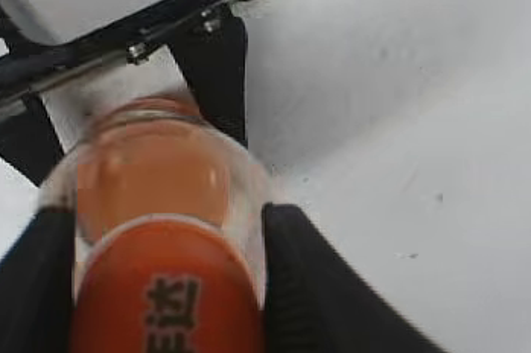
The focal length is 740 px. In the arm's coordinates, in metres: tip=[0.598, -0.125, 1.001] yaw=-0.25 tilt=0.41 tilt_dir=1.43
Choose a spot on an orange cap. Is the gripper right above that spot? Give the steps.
Orange cap: pixel (168, 350)
Spot straight below the gripper: (171, 268)
Offset right in the picture: about 0.001 m
Offset up in the picture: about -0.007 m
Picture right, in the arm's axes = (cos(yaw), sin(yaw)) = (cos(-0.25), sin(-0.25)) = (0.969, -0.247)
Picture up, in the arm's axes = (-sin(yaw), cos(yaw)) = (0.247, 0.969)
Move = offset right * picture right + offset up * picture up = 0.001 * (0.969, -0.247) + (-0.007) * (0.247, 0.969) = (-0.001, -0.007) m
New position = tip + move = (0.598, -0.125) + (-0.001, -0.007) = (0.597, -0.132) m
Distance to move = sqrt((-0.001)^2 + (-0.007)^2) = 0.007 m
Lined up (within 0.02 m)? 0.007 < 0.02, so yes
